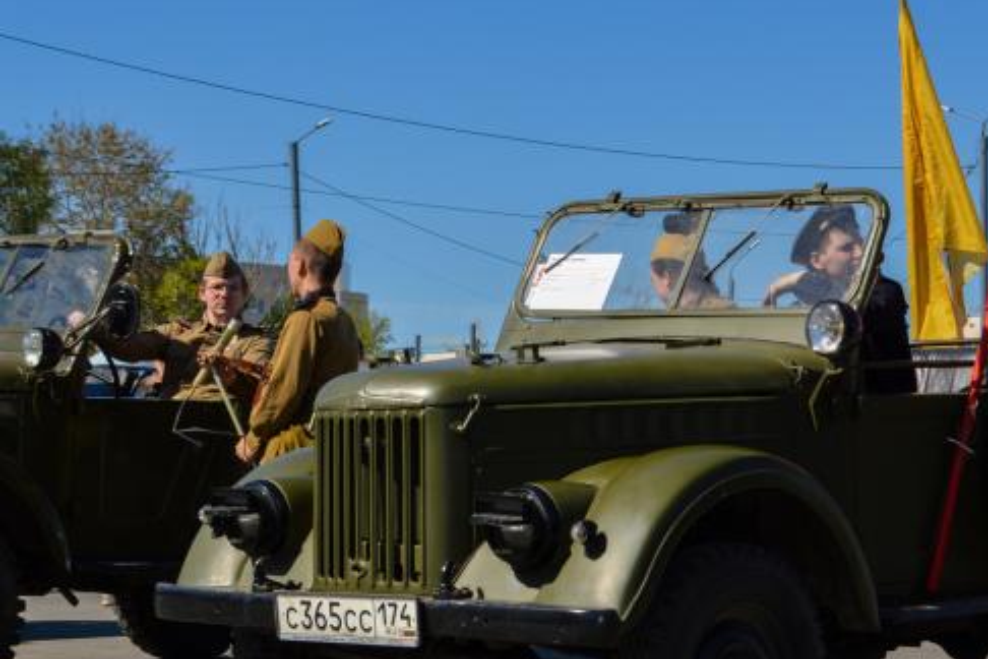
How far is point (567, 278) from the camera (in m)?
8.50
